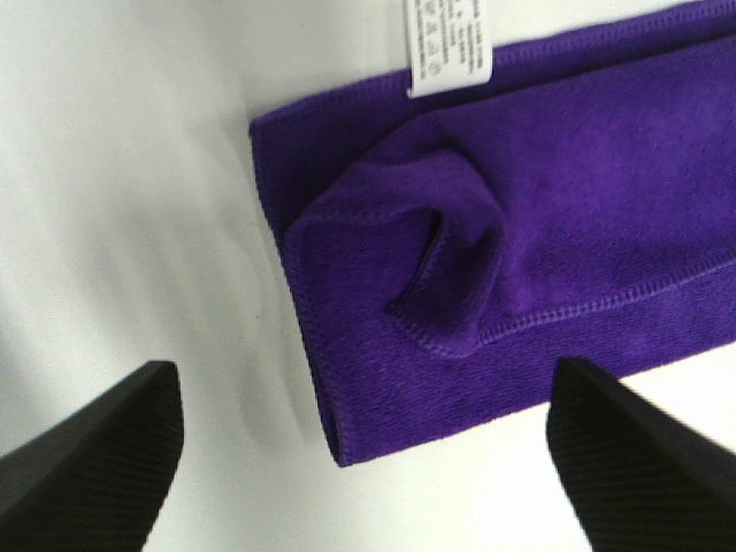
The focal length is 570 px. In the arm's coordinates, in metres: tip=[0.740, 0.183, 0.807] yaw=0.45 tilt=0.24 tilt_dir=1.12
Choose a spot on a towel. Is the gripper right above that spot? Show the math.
Towel: at (553, 196)
Going straight down, the gripper lands at: (320, 300)
Offset right in the image ~ 0.078 m
Offset up in the image ~ 0.035 m
Image right, in the arm's axes = (cos(yaw), sin(yaw)) = (cos(0.45), sin(0.45)) = (0.900, 0.435)
Image up, in the arm's axes = (-sin(yaw), cos(yaw)) = (-0.435, 0.900)
Move = offset right * image right + offset up * image up = 0.078 * (0.900, 0.435) + 0.035 * (-0.435, 0.900) = (0.055, 0.065) m
Target = tip + move = (0.740, 0.183) + (0.055, 0.065) = (0.795, 0.248) m
Length of the move = sqrt(0.055**2 + 0.065**2) = 0.085 m
Lined up (within 0.02 m)? 0.085 >= 0.02, so no
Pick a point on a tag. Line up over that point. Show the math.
Tag: at (447, 46)
Going straight down, the gripper lands at: (320, 300)
Offset right in the image ~ 0.042 m
Offset up in the image ~ 0.083 m
Image right, in the arm's axes = (cos(yaw), sin(yaw)) = (cos(0.45), sin(0.45)) = (0.900, 0.435)
Image up, in the arm's axes = (-sin(yaw), cos(yaw)) = (-0.435, 0.900)
Move = offset right * image right + offset up * image up = 0.042 * (0.900, 0.435) + 0.083 * (-0.435, 0.900) = (0.002, 0.093) m
Target = tip + move = (0.740, 0.183) + (0.002, 0.093) = (0.742, 0.276) m
Length of the move = sqrt(0.002**2 + 0.093**2) = 0.093 m
Already lined up (within 0.02 m)? 0.093 >= 0.02, so no
